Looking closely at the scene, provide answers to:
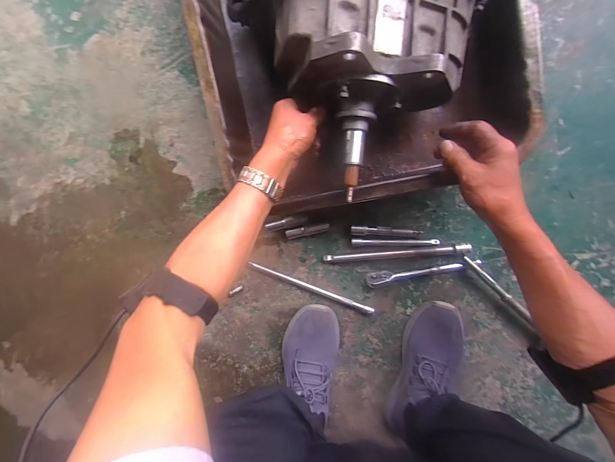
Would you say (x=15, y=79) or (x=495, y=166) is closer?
(x=495, y=166)

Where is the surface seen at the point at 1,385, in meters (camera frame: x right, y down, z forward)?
(-0.705, 0.356, 0.658)

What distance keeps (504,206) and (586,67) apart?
321 millimetres

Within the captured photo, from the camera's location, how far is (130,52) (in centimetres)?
51.2

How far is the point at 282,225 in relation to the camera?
51.1 cm

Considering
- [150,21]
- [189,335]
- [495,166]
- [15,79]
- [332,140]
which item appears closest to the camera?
[189,335]

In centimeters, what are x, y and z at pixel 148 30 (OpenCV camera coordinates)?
(-27.8, -35.0, 50.0)

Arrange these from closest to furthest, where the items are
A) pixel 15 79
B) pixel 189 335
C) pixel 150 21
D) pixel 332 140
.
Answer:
pixel 189 335 → pixel 332 140 → pixel 150 21 → pixel 15 79

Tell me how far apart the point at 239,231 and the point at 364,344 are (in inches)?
15.08

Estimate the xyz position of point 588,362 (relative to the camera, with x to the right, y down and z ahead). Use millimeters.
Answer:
(286, 133, 291)

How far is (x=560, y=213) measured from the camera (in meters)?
0.481

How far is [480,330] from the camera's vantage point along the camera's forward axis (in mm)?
523

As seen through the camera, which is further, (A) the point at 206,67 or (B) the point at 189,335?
(A) the point at 206,67

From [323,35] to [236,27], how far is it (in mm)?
268

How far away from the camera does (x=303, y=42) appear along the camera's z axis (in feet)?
0.993

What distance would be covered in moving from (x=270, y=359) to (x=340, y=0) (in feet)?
1.907

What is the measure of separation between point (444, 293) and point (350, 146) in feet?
1.071

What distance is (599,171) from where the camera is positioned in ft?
1.476

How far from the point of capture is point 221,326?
57.7 centimetres

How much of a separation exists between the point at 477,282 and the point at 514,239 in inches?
8.27

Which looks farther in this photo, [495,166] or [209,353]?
[209,353]

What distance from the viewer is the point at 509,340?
513mm

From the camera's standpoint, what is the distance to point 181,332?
0.235 m
